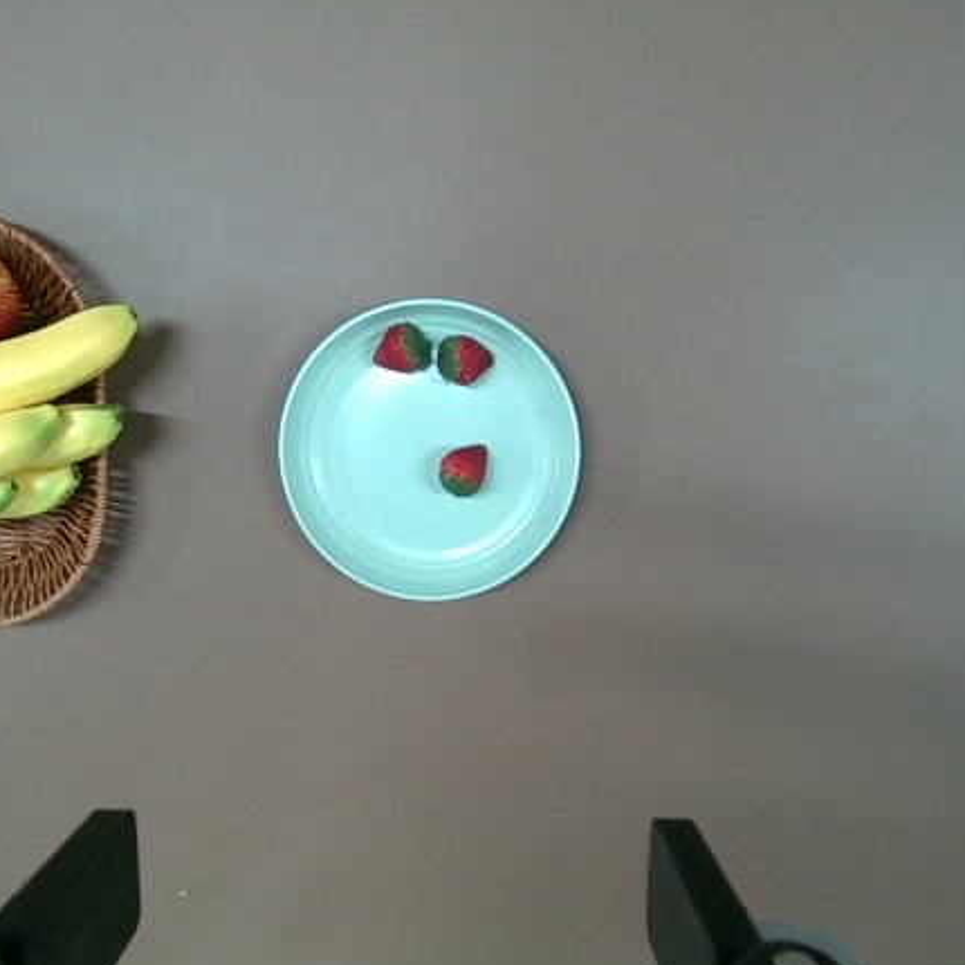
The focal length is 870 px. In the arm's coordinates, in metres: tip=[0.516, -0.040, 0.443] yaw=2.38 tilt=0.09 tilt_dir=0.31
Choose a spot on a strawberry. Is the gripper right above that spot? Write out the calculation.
Strawberry: pixel (465, 467)
Going straight down, the gripper lands at: (461, 523)
Error right in the image: about 0.005 m
Error up in the image: about 0.042 m
Image right, in the arm's axes = (cos(yaw), sin(yaw)) = (cos(2.38), sin(2.38)) = (-0.724, 0.690)
Image up, in the arm's axes = (-sin(yaw), cos(yaw)) = (-0.690, -0.724)
Move = error right * image right + error up * image up = 0.005 * (-0.724, 0.690) + 0.042 * (-0.690, -0.724) = (-0.033, -0.027) m
New position = tip + move = (0.516, -0.040) + (-0.033, -0.027) = (0.483, -0.067) m
Length of the move = sqrt((-0.033)^2 + (-0.027)^2) = 0.043 m
Lined up (within 0.02 m)? 0.043 >= 0.02, so no
